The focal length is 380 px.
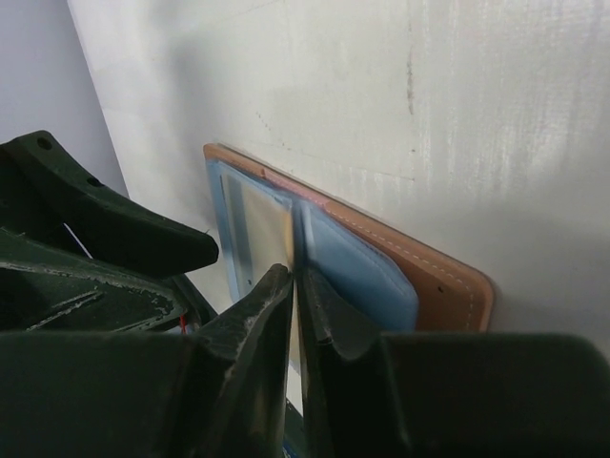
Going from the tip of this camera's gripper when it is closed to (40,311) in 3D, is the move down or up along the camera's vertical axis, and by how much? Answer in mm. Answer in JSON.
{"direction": "down", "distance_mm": 21}

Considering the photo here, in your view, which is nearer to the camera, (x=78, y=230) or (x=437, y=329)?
(x=437, y=329)

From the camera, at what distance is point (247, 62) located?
5.67 inches

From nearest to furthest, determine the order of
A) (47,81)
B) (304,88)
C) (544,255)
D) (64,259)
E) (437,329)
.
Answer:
(544,255) < (437,329) < (304,88) < (64,259) < (47,81)

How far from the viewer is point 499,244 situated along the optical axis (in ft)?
0.26

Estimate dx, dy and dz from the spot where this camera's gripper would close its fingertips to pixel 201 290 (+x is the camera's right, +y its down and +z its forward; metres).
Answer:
(-0.094, 0.042, 0.206)

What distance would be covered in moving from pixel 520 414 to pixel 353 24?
0.301 ft

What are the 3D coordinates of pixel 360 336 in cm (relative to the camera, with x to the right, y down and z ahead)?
(1.2, 2.3, 7.7)

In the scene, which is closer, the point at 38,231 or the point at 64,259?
the point at 64,259

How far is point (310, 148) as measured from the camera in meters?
0.13

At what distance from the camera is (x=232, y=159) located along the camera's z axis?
0.581 feet

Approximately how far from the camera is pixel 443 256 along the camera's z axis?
9.2cm

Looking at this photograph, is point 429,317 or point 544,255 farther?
point 429,317

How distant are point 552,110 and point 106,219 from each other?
204 millimetres

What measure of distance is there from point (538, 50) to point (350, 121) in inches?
2.00

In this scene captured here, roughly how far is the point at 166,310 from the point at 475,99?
14.9 centimetres

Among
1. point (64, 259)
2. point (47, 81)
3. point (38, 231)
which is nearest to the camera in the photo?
point (64, 259)

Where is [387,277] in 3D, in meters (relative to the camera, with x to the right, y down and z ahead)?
(0.024, 0.014, 0.105)

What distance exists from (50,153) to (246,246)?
0.12m

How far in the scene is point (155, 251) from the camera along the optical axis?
0.20 m

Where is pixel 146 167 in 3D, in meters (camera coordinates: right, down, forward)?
(-0.162, -0.061, 0.386)

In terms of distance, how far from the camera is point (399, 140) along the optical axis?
93 millimetres

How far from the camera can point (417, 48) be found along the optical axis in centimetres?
8.0

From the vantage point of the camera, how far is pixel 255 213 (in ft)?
0.55

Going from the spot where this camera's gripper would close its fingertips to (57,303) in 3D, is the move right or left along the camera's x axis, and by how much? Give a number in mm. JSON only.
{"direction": "left", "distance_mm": 109}

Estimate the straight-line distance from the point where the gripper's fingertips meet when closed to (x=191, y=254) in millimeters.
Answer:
80

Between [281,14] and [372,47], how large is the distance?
0.04 m
